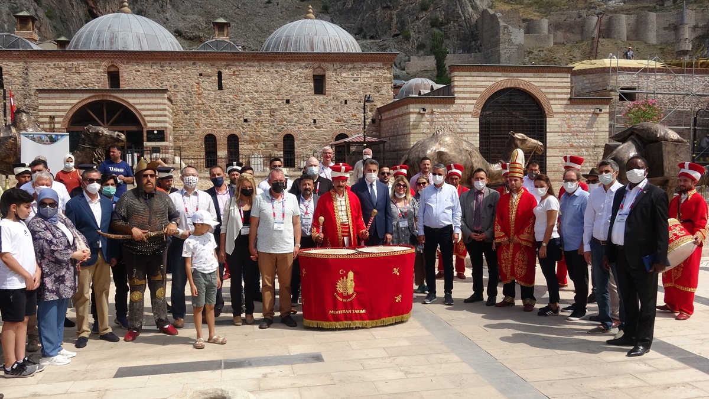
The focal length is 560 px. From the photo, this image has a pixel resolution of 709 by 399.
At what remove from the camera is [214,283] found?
5961 mm

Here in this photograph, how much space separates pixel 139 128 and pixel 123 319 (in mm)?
22199

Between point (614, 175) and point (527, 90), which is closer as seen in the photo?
point (614, 175)

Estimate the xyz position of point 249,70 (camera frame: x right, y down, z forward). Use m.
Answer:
(-5.36, -6.57, 28.47)

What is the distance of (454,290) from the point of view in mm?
8680

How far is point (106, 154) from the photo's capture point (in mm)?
16328

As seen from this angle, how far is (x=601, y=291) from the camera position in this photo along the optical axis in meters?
6.32

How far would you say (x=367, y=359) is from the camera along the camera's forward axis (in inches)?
213

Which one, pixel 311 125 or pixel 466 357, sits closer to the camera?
pixel 466 357

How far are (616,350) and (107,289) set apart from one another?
18.0 ft

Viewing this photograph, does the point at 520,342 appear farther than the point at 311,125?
No

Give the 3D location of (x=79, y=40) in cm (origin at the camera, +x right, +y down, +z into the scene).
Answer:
(-1479, -855, 3012)

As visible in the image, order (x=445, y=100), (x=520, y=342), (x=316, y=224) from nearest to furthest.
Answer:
(x=520, y=342) < (x=316, y=224) < (x=445, y=100)

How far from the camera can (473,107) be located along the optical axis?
81.4 feet

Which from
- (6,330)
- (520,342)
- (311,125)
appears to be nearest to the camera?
(6,330)

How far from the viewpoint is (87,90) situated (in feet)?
86.1

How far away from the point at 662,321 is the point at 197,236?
5444 mm

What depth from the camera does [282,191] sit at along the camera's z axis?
259 inches

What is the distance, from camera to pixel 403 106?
2508 cm

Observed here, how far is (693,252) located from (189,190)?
6.12 meters

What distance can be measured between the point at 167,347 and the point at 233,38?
59.8 metres

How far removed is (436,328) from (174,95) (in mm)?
24759

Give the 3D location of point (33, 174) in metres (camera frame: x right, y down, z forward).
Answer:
(-4.06, -0.31, 7.08)
